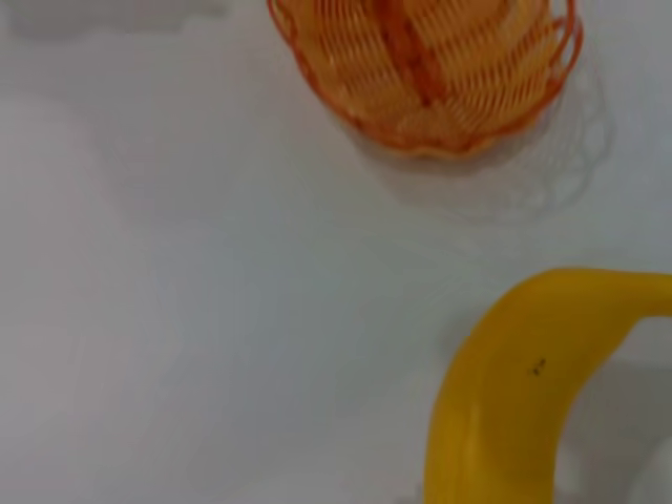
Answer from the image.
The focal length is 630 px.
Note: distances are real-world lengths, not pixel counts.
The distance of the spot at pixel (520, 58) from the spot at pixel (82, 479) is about twenty-six centimetres.
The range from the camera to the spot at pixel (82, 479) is twenty-five centimetres.
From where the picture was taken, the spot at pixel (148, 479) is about twenty-four centimetres away.
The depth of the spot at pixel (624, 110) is thirty centimetres.
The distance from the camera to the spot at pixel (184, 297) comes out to twenty-eight centimetres.
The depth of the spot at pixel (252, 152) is thirty-one centimetres.
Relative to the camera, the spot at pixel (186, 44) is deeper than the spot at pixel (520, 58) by five centimetres.
